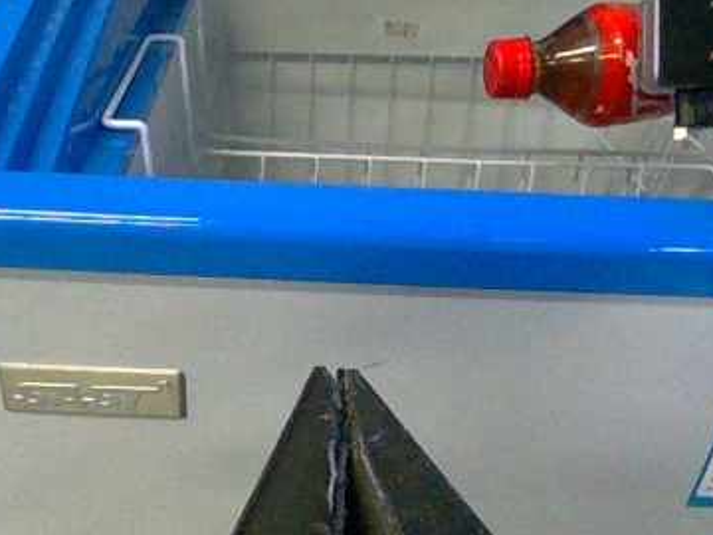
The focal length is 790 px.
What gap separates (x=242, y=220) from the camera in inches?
10.07

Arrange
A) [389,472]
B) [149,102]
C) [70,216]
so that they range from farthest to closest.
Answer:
[149,102]
[70,216]
[389,472]

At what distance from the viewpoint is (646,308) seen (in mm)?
285

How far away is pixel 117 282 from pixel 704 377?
8.45 inches

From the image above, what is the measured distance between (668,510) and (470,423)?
10.1cm

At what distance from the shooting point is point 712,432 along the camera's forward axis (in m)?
0.32

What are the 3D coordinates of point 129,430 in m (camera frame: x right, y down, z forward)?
(-0.090, 0.065, 0.307)

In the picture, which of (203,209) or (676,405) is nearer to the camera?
(203,209)

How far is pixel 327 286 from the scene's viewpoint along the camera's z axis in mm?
272

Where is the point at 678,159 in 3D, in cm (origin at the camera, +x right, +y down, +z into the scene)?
(25.2, -8.6, 65.2)

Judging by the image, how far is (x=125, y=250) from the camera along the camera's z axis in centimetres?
25.8

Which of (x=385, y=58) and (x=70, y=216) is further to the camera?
(x=385, y=58)

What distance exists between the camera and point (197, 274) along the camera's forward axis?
0.866 ft

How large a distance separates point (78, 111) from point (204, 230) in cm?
12.1

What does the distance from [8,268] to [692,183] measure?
1.723ft

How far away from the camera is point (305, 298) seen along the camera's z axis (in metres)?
0.28

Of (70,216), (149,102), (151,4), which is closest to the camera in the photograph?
(70,216)

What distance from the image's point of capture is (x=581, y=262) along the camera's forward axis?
26.8 centimetres

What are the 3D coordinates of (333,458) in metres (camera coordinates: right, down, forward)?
(-0.002, 0.019, 0.081)

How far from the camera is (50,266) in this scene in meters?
0.26

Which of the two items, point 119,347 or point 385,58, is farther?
point 385,58

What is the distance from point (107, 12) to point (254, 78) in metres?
0.38

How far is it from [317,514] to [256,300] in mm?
204
